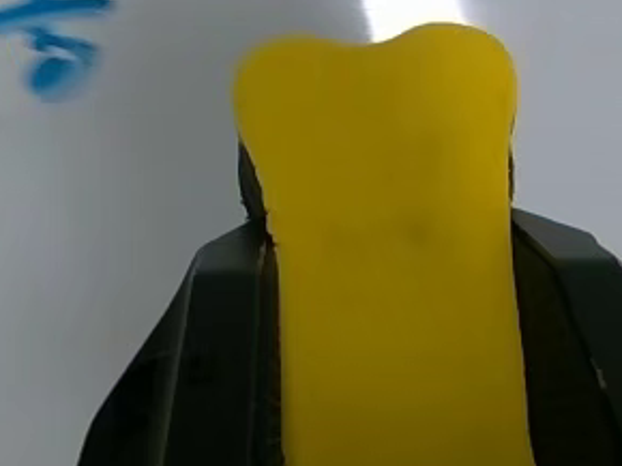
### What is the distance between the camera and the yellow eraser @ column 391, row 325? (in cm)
About 8.0 cm.

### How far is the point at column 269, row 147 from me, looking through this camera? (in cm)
8.7 cm from the camera.

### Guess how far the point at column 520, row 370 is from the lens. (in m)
It's 0.079 m away.

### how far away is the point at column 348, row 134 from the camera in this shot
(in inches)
The camera is 3.4 in from the point at column 348, row 134.

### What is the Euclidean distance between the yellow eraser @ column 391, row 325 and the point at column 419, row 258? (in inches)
About 0.3 in.

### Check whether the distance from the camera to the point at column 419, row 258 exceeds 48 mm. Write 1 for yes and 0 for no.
1

